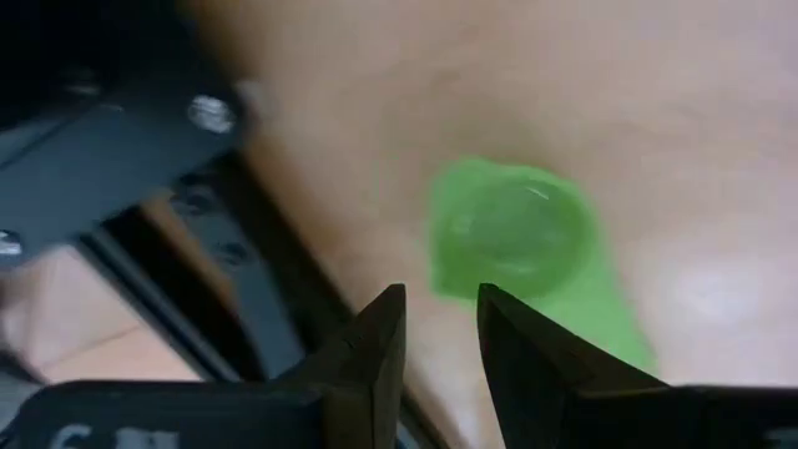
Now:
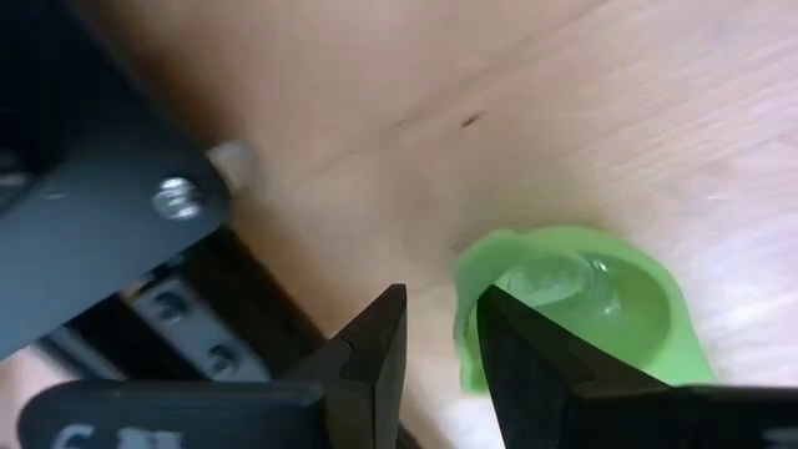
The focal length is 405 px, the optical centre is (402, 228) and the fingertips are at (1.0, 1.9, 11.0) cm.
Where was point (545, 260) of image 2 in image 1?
[503, 188]
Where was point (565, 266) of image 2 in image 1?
[516, 195]
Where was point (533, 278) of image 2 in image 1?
[491, 202]
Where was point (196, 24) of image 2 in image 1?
out of view
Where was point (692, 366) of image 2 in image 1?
[607, 294]
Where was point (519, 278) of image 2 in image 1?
[481, 202]
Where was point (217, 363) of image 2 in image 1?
[229, 258]
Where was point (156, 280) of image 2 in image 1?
[186, 186]
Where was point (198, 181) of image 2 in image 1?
[225, 101]
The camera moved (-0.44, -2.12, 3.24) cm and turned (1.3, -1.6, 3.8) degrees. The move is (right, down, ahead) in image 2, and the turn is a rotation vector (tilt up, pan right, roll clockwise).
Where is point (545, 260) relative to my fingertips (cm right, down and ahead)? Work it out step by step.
Same point in image 1: (503, 188)
Lens distortion: small
With the camera's turn undone = (503, 188) rotated by (-1.3, 1.6, -3.8) degrees = (512, 190)
Shift in y = 190 - 260 = -70 px
Pixels from centre = 190 - 228 = -38 px
Depth = (focal length * move down - pixels from centre * move ahead) / shift = (405 * (-2.12) - (-38) * 3.24) / (-70) = (-858.6 - (-123.12)) / (-70) = -735.48 / (-70) = 10.5 cm
Right of the camera = (x - centre x) * depth / focal length = (545 - 402) * 10.5 / 405 = 3.7 cm
Down from the camera = (y - centre y) * depth / focal length = (260 - 228) * 10.5 / 405 = 0.8 cm
Offset = (right, down, depth) - fingertips = (3.7, 0.8, 10.5) - (1.0, 1.9, 11.0) = (2.7, -1.1, -0.5) cm
Between the fingers? maybe
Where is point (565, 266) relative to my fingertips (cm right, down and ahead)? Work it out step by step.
Same point in image 1: (516, 195)
Lens distortion: small
With the camera's turn undone = (516, 195) rotated by (-1.3, 1.6, -3.8) degrees = (526, 196)
Shift in y = 196 - 266 = -70 px
Pixels from centre = 196 - 228 = -32 px
Depth = (focal length * move down - pixels from centre * move ahead) / shift = (405 * (-2.12) - (-32) * 3.24) / (-70) = (-858.6 - (-103.68)) / (-70) = -754.92 / (-70) = 10.8 cm
Right of the camera = (x - centre x) * depth / focal length = (565 - 402) * 10.8 / 405 = 4.3 cm
Down from the camera = (y - centre y) * depth / focal length = (266 - 228) * 10.8 / 405 = 1.0 cm
Offset = (right, down, depth) - fingertips = (4.3, 1.0, 10.8) - (1.0, 1.9, 11.0) = (3.3, -0.9, -0.2) cm
Between the fingers? maybe
